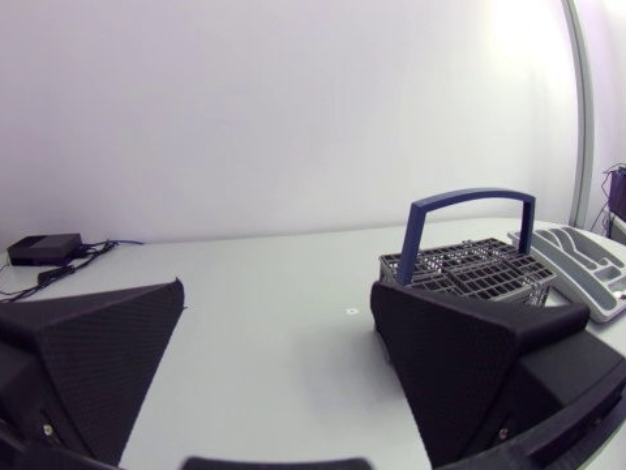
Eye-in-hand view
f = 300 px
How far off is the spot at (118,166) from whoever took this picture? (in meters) About 0.653 meters.
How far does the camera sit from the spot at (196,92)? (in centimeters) About 63.5 centimeters.
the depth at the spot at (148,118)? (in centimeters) About 62.9 centimeters.
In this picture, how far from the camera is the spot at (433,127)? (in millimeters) About 798 millimeters.
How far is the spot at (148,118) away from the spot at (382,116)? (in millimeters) About 632 millimeters.
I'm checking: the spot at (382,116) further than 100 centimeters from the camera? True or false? False.
